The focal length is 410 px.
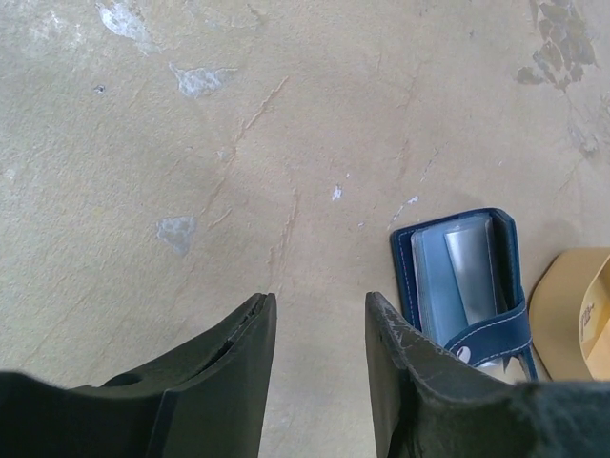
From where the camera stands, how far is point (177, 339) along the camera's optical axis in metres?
0.187

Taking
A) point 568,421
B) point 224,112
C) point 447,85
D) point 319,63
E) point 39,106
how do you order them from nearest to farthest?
1. point 568,421
2. point 39,106
3. point 224,112
4. point 319,63
5. point 447,85

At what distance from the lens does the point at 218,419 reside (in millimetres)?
78

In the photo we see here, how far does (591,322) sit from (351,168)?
253mm

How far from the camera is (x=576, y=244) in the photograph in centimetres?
32.5

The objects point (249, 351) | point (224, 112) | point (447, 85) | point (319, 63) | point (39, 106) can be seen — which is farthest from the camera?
point (447, 85)

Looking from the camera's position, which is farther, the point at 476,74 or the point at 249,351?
the point at 476,74

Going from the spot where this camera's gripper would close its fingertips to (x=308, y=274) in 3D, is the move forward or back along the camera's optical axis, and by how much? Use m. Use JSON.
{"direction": "forward", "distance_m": 0.067}

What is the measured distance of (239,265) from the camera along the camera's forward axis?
19.9cm

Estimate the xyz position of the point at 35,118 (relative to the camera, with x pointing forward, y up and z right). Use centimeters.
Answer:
(16.5, 4.2, -10.2)

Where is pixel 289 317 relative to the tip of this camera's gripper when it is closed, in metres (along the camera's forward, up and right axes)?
(0.062, -0.019, -0.013)

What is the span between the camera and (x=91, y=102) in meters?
0.173

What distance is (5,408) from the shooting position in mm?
34

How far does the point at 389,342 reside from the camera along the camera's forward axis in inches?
3.73

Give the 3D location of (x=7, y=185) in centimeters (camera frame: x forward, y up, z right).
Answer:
(16.1, 1.6, -11.0)

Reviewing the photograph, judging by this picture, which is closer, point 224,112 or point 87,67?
point 87,67

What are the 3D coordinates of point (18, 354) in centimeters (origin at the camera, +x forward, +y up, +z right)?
(16.2, -4.7, -10.7)

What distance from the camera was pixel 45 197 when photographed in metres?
0.166

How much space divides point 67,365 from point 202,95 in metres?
0.126

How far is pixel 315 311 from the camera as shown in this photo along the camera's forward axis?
0.217 metres

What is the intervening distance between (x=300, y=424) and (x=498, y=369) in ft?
0.488

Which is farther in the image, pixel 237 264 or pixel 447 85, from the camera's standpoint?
pixel 447 85

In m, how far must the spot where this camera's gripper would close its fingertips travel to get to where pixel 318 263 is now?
0.070

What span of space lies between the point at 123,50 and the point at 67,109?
3.4 cm

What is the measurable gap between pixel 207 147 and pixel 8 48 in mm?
78

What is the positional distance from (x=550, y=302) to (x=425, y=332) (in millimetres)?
111

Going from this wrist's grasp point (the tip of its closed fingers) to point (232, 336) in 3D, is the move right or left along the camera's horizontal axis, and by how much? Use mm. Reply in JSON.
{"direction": "left", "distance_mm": 23}
